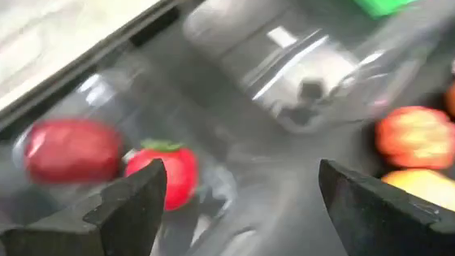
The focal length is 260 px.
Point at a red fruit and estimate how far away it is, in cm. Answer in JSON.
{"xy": [73, 147], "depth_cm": 24.5}
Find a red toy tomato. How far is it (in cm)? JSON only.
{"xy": [418, 141], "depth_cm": 30.5}
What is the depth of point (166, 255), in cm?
28.5
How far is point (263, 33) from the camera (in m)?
0.373
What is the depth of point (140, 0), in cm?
34.3
